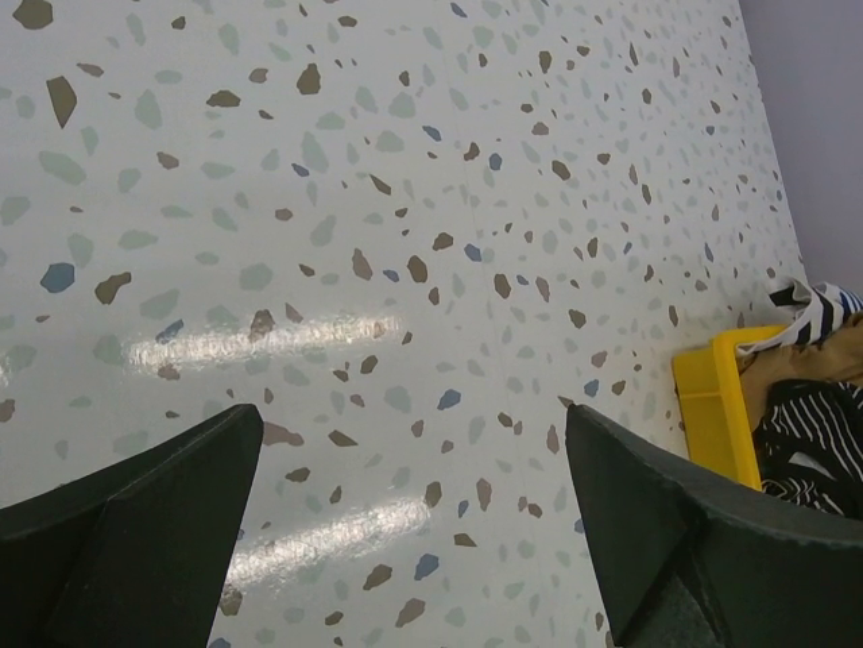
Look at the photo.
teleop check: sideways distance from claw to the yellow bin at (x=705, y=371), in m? 0.236 metres to the right
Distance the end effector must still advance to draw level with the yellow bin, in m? 0.187 metres
